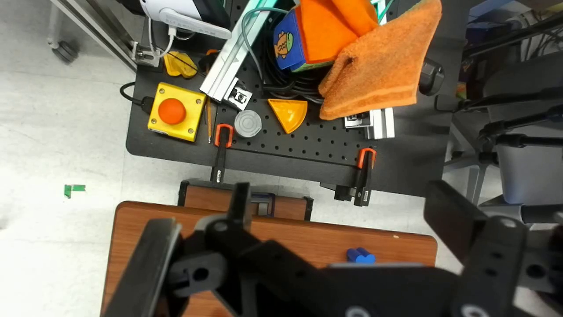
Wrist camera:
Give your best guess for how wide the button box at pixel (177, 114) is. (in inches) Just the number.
3.3

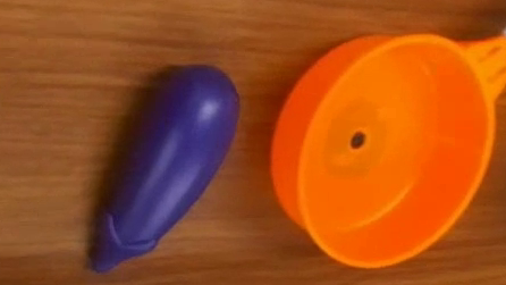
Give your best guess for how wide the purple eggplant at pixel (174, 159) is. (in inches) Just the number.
1.1

